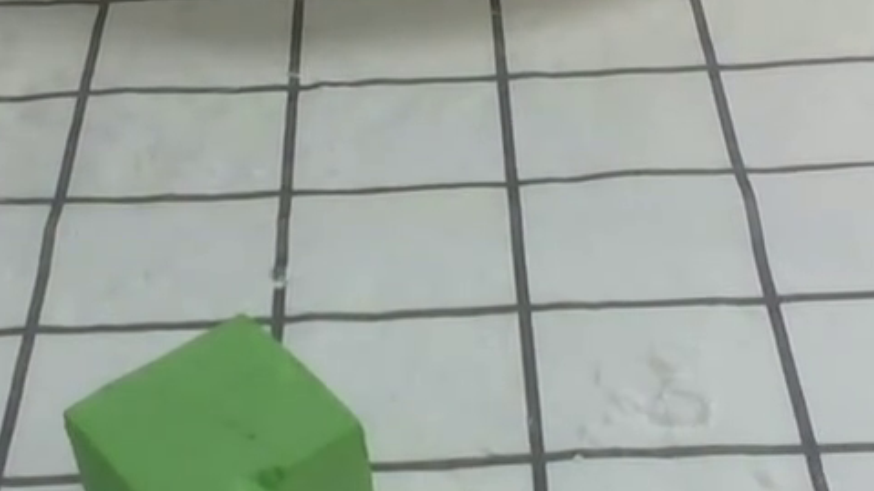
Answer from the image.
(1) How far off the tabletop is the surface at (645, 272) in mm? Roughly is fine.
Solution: About 0 mm.
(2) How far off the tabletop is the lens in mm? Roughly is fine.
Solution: About 215 mm.
